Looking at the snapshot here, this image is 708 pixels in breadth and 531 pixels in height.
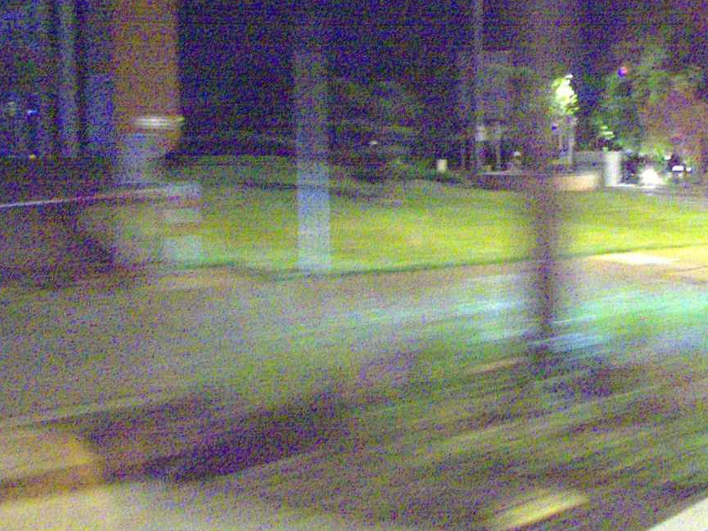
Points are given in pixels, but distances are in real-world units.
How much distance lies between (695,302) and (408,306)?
265 cm

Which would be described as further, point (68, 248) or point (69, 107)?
point (69, 107)

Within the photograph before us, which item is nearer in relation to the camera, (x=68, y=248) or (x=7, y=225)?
(x=68, y=248)

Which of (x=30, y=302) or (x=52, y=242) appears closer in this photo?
(x=30, y=302)

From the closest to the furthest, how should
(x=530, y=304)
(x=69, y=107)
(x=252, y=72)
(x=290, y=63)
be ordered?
(x=530, y=304) → (x=69, y=107) → (x=290, y=63) → (x=252, y=72)

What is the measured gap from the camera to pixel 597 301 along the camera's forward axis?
7.30 metres

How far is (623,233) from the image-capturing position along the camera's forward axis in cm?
1376

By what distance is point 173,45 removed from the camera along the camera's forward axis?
42844 millimetres

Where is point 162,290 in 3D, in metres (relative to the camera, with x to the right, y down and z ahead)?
(-1.86, 0.22, 8.44)

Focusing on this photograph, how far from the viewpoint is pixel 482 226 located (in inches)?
528

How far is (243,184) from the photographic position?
56.7 feet

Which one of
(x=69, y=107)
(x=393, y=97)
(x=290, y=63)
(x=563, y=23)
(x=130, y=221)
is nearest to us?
(x=563, y=23)

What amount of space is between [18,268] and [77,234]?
2.66 meters

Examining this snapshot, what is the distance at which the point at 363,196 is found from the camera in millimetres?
16119

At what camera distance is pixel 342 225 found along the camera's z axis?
12605 mm

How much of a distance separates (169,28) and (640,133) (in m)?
24.8

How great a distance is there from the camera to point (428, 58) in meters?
59.4

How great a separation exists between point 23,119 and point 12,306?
178 ft

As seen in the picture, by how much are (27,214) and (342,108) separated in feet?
29.7

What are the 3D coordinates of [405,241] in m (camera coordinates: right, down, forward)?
(0.76, -0.34, 11.74)

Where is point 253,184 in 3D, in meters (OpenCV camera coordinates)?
(-2.04, -1.65, 17.26)

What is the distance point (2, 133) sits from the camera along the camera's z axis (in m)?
61.0

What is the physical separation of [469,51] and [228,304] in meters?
24.8
